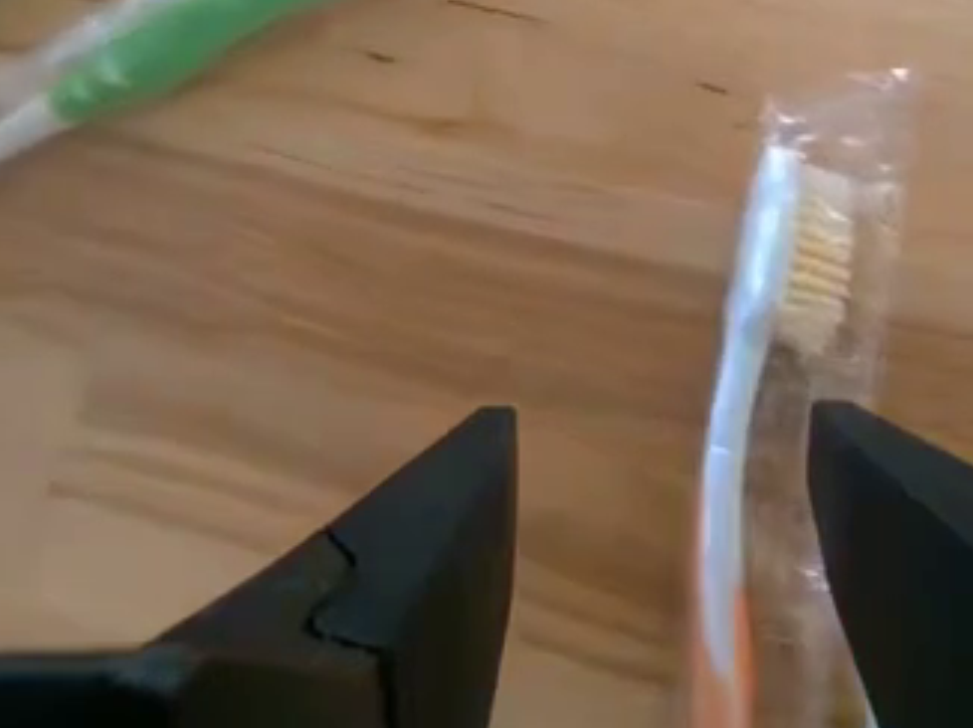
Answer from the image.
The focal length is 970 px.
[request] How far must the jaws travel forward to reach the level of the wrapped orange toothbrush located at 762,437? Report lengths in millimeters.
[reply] 27 mm more.
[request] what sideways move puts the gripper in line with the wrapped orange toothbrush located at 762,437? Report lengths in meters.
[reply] 0.015 m to the right.
